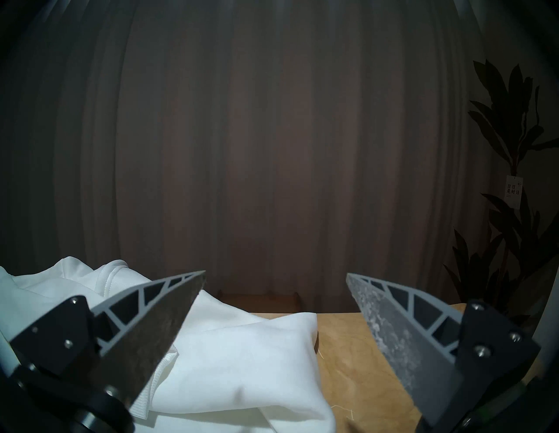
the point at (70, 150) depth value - 77 centimetres
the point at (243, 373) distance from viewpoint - 17 centimetres
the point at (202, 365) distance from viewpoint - 18 centimetres
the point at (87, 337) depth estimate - 4 centimetres
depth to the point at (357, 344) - 28 centimetres
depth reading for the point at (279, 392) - 15 centimetres
